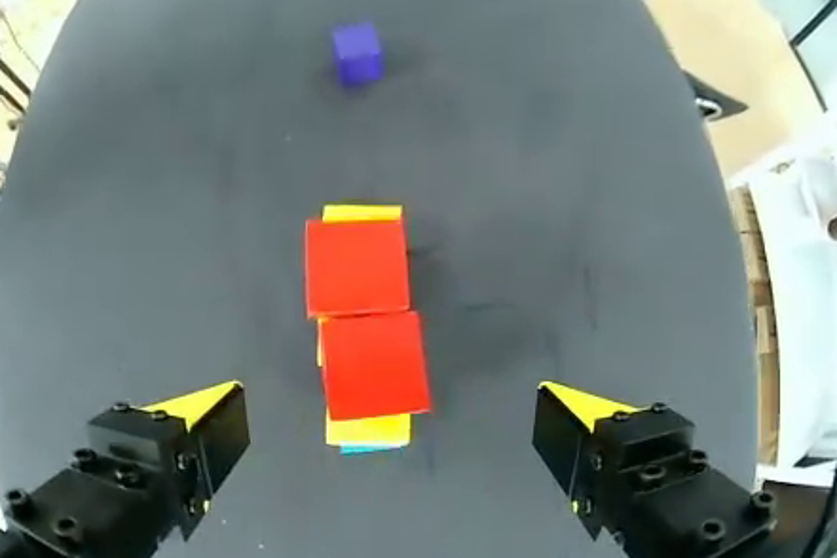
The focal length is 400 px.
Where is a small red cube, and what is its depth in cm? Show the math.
Location: (374, 374)
Endpoints: (324, 371), (424, 361)
Apparent size = √((424 − 324)² + (371 − 361)²) = 100 px
Physical size ≈ 3.0 cm
Depth = focal length × physical size ÷ apparent size = 400 × 3.0 ÷ 100 = 12.0 cm
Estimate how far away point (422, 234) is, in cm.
24.8
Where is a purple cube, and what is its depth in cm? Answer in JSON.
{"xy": [357, 44], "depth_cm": 24.9}
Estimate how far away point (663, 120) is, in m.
0.293
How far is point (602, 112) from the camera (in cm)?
28.6
